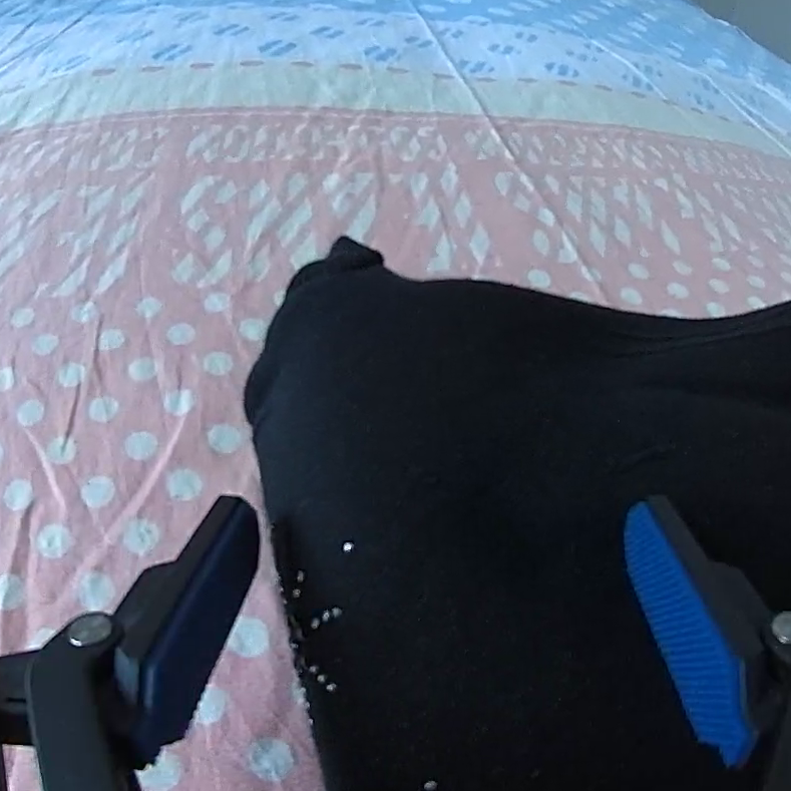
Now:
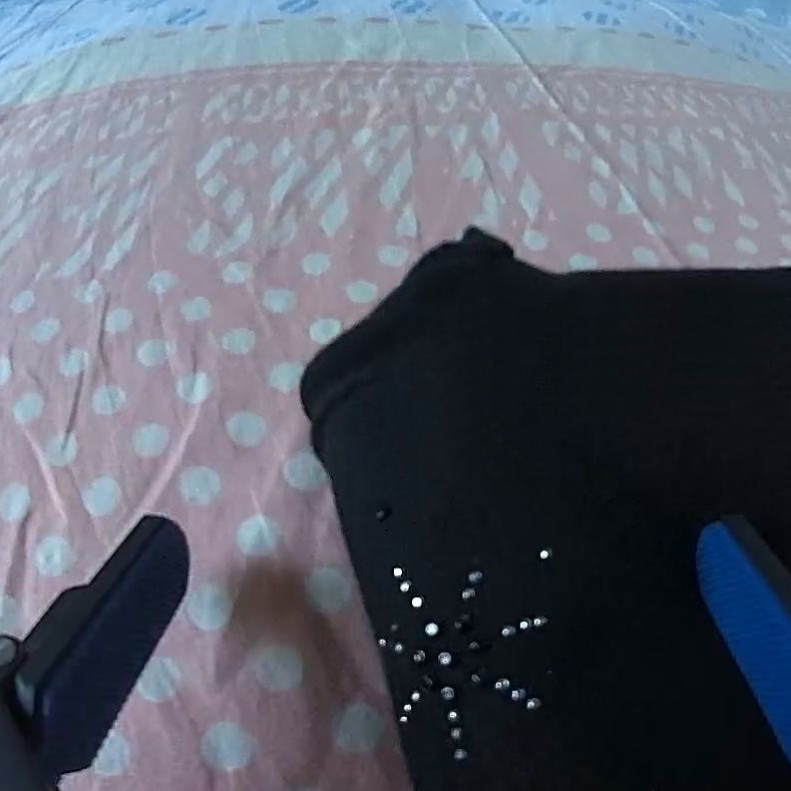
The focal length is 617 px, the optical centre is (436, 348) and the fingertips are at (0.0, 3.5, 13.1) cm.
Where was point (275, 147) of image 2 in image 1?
[252, 188]
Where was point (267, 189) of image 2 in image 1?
[244, 227]
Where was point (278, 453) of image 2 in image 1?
[250, 460]
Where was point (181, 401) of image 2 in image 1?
[168, 413]
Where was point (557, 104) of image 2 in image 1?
[512, 156]
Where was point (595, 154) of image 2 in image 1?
[542, 205]
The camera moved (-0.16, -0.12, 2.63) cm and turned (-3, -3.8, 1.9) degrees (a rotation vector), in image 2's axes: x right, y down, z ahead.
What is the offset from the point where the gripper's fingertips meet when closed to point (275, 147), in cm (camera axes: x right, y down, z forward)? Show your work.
Match in image 1: (252, 188)
Lens distortion: too large to triangulate
Depth ≈ 23.5 cm
Right of the camera ≈ -6.6 cm
Down from the camera ≈ -8.1 cm
Offset = (right, down, depth) - fingertips = (-6.6, -8.1, 23.5) - (0.0, 3.5, 13.1) = (-6.6, -11.6, 10.4) cm
Would closing now pinch that exact spot? no
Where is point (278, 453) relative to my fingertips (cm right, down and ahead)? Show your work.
Match in image 1: (250, 460)
Lens distortion: small
Without the rotation = (250, 460) rotated by (3, 3.8, -1.9) degrees = (298, 431)
Disparity in y = 431 - 453 = -22 px
Pixels from centre = 431 - 348 = 83 px
Depth = (focal length × move down - pixels from centre × move ahead) / disparity = (617 × (-0.12) - 83 × 2.63) / (-22) = (-74.04 - 218.29) / (-22) = -292.33 / (-22) = 13.3 cm
Right of the camera = (x - centre x) × depth / focal length = (278 - 436) × 13.3 / 617 = -3.4 cm
Down from the camera = (y - centre y) × depth / focal length = (453 - 348) × 13.3 / 617 = 2.3 cm
Offset = (right, down, depth) - fingertips = (-3.4, 2.3, 13.3) - (0.0, 3.5, 13.1) = (-3.4, -1.2, 0.2) cm
Would closing now pinch that exact spot? maybe
